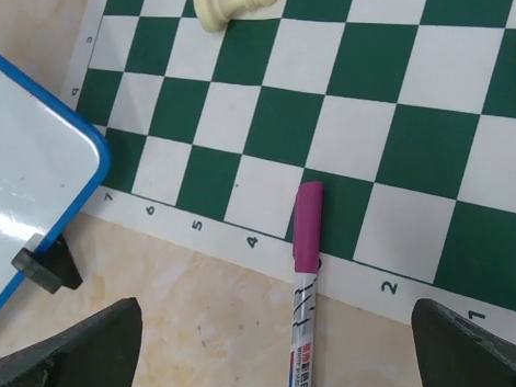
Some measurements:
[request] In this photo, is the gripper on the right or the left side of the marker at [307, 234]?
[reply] left
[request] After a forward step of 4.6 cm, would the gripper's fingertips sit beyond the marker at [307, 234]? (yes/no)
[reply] no
